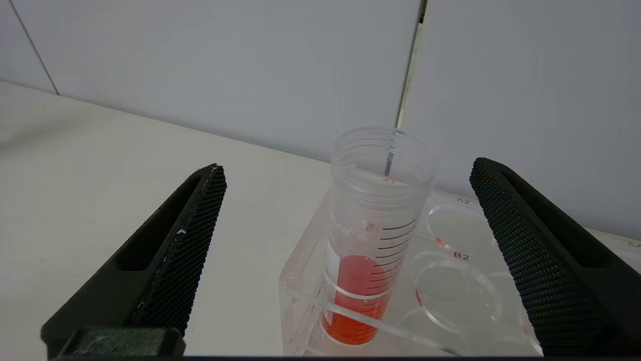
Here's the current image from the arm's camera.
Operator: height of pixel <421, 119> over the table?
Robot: It's 6 centimeters up.
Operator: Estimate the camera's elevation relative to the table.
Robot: The camera is at 17 centimeters.
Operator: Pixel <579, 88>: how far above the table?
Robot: Its height is 10 centimeters.
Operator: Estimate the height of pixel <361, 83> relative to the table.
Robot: Its height is 8 centimeters.
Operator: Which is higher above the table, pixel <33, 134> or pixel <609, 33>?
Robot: Pixel <609, 33> is higher.
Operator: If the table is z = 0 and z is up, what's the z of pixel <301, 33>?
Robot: It's 11 centimeters up.
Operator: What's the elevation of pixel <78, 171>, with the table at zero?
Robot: Its height is 0 centimeters.
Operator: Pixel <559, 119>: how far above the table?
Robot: Its height is 8 centimeters.
